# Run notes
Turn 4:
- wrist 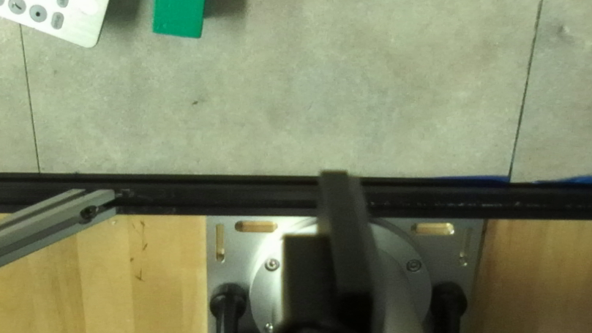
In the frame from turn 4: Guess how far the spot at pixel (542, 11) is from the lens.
Close to 46.9 centimeters.
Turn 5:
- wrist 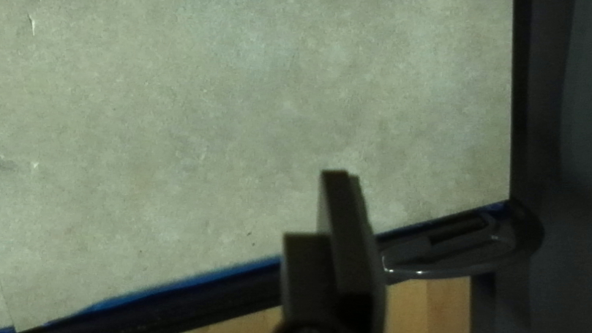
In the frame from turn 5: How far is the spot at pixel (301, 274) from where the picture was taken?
Close to 12.8 centimeters.
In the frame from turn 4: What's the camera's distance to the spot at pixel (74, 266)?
Estimated at 53.7 centimeters.
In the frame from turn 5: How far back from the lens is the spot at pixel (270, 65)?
The spot at pixel (270, 65) sits about 41.1 centimeters away.
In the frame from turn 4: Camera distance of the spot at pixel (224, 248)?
About 53.1 centimeters from the camera.
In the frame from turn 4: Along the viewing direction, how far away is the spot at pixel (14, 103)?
47.8 centimeters.
